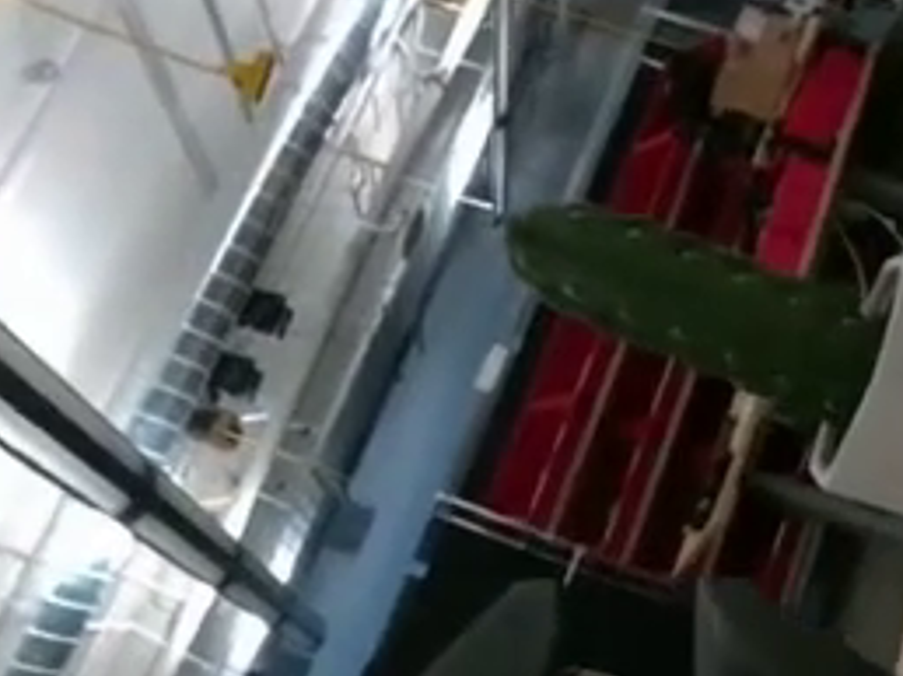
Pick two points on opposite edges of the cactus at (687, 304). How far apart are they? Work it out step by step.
Actual size ≈ 6.3 cm
Endpoints: (670, 356), (709, 243)
Size in pixels = sqrt((709 - 670)^2 + (356 - 243)^2) = 120 px
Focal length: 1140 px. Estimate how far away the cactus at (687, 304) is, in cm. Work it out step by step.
Distance from the camera = focal length * actual size / size in pixels = 1140 * 6.3 / 120 = 59.9 cm
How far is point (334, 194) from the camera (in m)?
4.548
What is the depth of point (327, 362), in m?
4.546
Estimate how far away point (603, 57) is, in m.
4.872
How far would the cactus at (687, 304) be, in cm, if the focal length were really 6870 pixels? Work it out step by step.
Distance from the camera = focal length * actual size / size in pixels = 6870 * 6.3 / 120 = 360.7 cm
